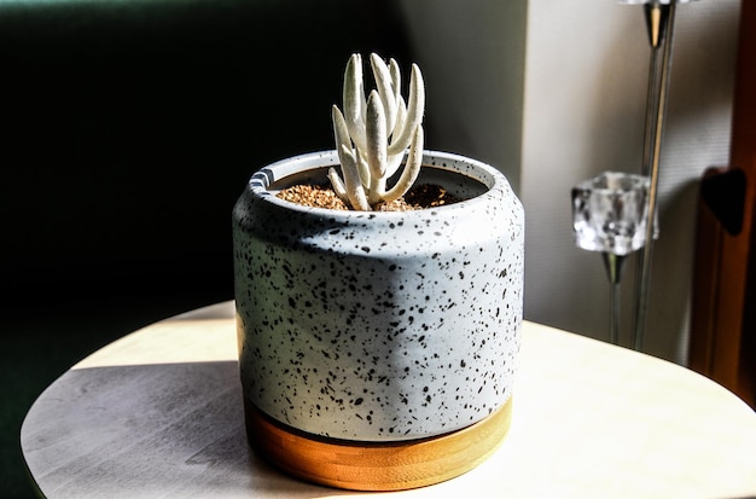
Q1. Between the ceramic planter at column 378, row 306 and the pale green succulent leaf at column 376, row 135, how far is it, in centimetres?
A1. About 8.9 centimetres, straight-line.

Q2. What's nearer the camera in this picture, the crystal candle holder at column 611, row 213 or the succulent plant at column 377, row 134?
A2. The succulent plant is nearer.

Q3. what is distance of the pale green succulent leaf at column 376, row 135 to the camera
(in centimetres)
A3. That's 66.7 centimetres.

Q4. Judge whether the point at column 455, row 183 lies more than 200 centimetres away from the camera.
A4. No

